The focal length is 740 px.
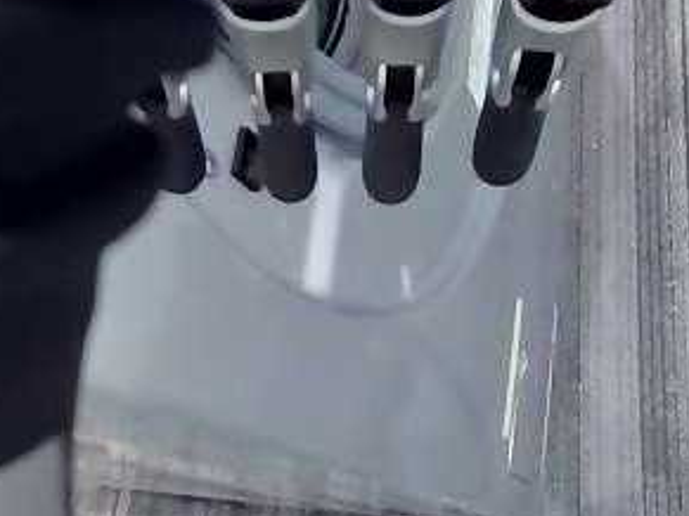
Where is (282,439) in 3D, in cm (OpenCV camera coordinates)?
(-2.4, 7.0, 28.2)

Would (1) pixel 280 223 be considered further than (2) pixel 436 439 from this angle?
No

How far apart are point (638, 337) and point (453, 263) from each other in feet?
0.640

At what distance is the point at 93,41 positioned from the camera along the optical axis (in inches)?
2.29

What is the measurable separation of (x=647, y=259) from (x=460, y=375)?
0.219m

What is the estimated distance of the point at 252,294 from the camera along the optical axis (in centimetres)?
28.1

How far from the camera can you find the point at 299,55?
145 millimetres

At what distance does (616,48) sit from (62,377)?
2.068 feet

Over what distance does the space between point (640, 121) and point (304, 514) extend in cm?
40.5

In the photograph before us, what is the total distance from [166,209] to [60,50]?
209 millimetres

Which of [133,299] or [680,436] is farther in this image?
[680,436]

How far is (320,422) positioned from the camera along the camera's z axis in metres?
0.299

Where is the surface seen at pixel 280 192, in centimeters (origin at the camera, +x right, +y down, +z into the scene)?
(-1.5, -1.5, 18.5)

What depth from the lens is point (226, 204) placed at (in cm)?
27.9

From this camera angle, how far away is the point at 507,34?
130 millimetres

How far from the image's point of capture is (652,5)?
624mm

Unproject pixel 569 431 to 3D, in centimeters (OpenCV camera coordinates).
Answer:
(16.1, 12.4, 51.0)

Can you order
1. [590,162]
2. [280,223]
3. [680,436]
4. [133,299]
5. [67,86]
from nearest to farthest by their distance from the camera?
[67,86], [133,299], [280,223], [680,436], [590,162]

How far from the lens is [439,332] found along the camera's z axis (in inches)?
15.14

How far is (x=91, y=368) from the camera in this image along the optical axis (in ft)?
0.752

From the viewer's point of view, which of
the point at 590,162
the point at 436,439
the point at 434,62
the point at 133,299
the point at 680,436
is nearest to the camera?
the point at 434,62

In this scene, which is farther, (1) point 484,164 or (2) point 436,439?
(2) point 436,439
